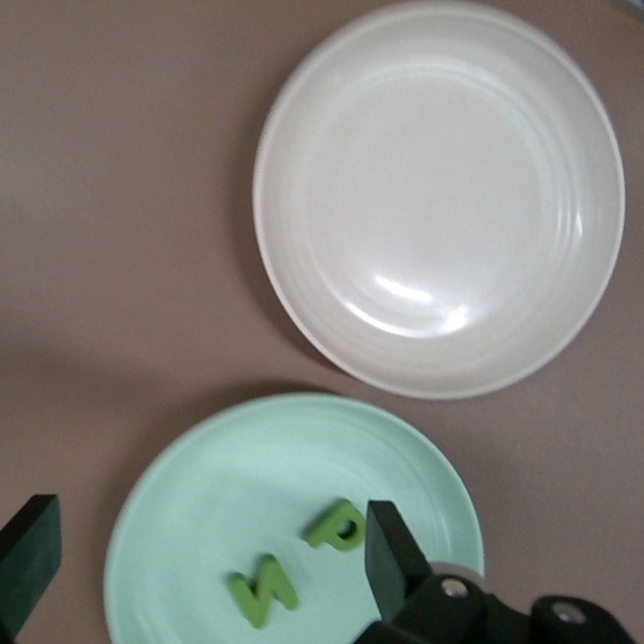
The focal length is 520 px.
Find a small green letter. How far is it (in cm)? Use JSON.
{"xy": [271, 580], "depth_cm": 27.6}
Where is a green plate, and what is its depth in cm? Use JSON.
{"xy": [232, 495], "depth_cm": 27.8}
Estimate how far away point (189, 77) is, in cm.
26.6
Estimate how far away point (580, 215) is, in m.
0.280
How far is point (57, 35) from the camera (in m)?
0.258
